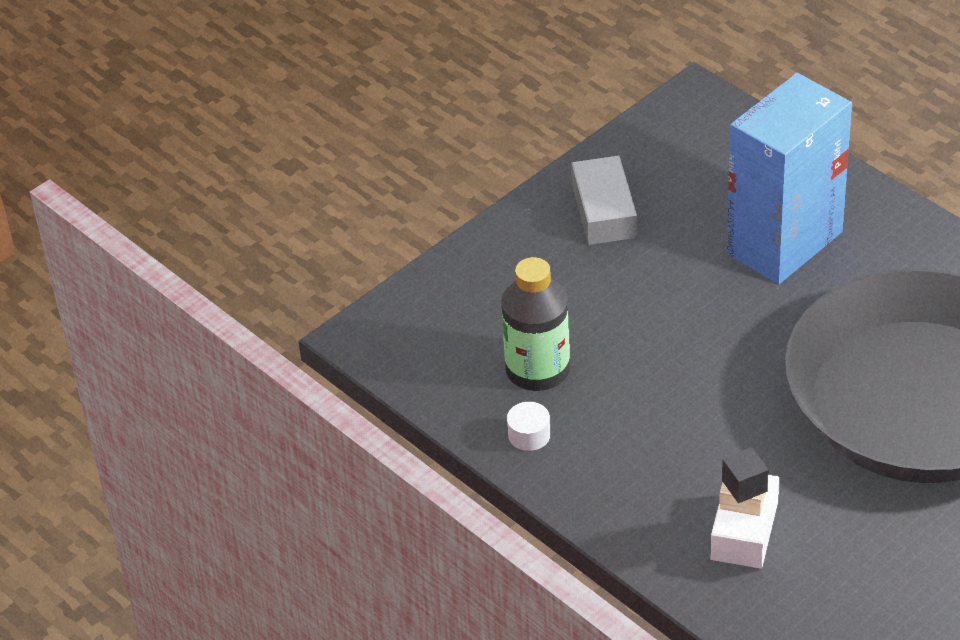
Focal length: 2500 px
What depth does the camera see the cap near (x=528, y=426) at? About 2.18 m.
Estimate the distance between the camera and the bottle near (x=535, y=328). The depth is 2.18 m.
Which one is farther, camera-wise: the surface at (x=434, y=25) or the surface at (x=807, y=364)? The farther one is the surface at (x=434, y=25).
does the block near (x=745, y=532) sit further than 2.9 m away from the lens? No
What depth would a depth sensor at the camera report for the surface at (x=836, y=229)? It's roughly 2.35 m from the lens.
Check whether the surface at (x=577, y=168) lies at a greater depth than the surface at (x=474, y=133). No
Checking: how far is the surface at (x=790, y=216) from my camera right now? The surface at (x=790, y=216) sits about 2.27 m away.
